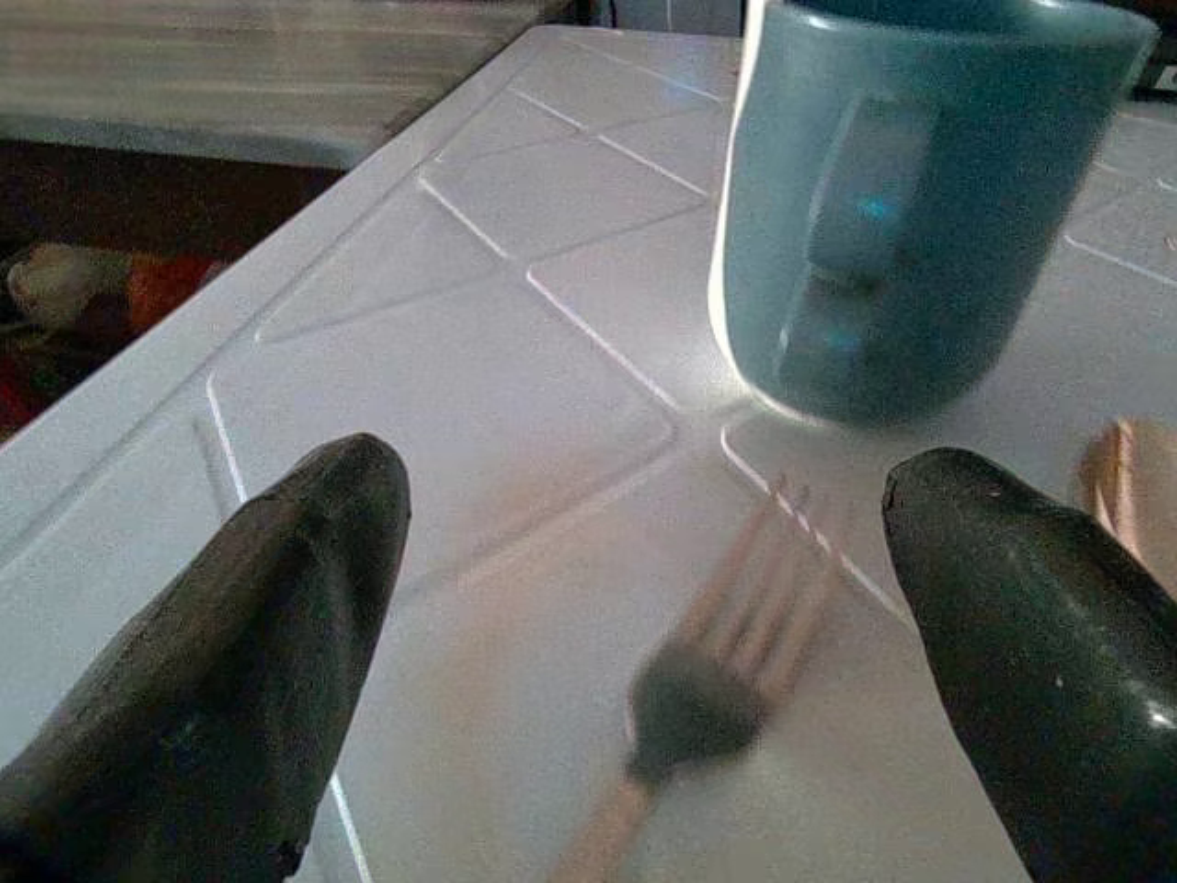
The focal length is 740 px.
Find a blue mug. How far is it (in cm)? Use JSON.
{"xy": [902, 203], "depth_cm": 13.7}
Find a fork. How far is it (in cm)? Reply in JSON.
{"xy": [710, 672], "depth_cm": 12.8}
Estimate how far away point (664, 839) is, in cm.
10.7
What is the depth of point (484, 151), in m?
0.349
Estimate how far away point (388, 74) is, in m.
0.449
